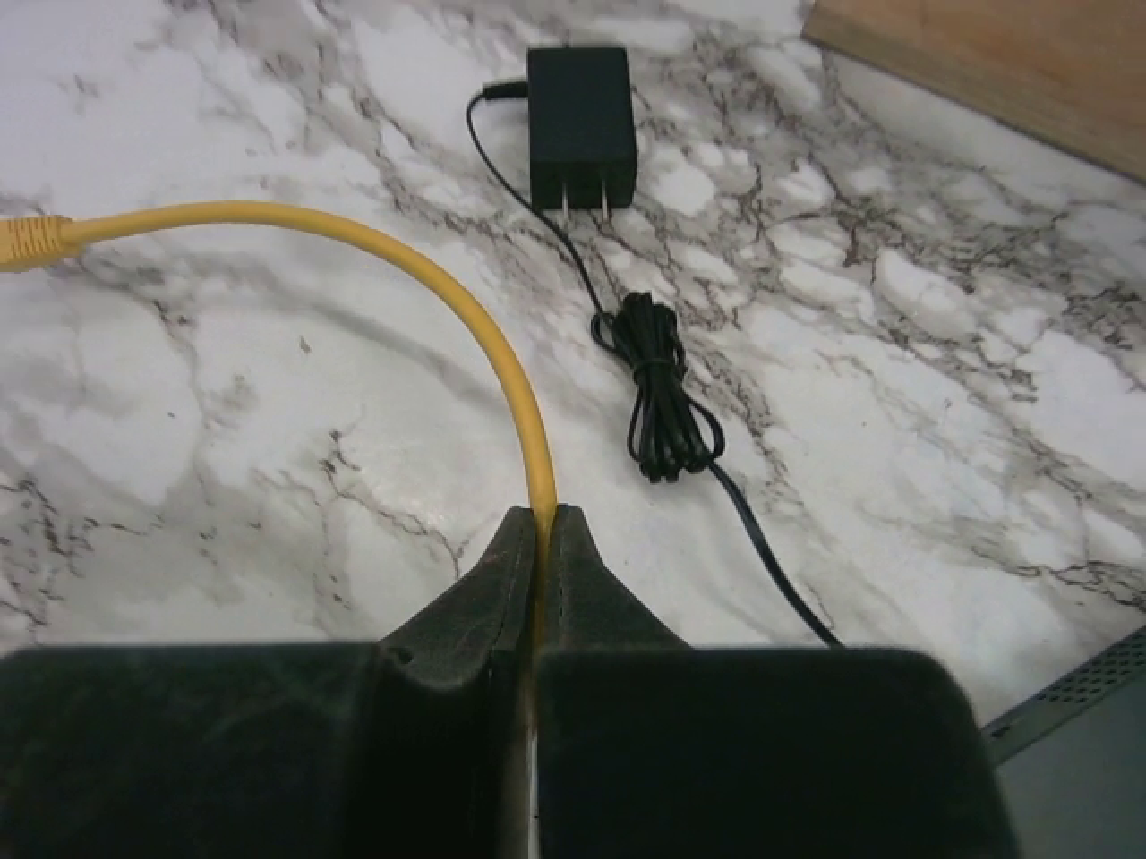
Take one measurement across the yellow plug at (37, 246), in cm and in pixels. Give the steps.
Actual size ≈ 1.3 cm
Edges: (36, 216), (39, 264)
Apparent size = √((39 - 36)² + (264 - 216)²) = 48 px
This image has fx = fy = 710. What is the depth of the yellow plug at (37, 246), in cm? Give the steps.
Depth = focal length × actual size / apparent size = 710 × 1.3 / 48 = 19.2 cm
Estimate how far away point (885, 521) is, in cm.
21.3
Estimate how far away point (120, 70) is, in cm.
25.8
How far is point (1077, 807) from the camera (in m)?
0.166
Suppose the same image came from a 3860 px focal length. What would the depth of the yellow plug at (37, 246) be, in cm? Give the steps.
Depth = focal length × actual size / apparent size = 3860 × 1.3 / 48 = 104.5 cm
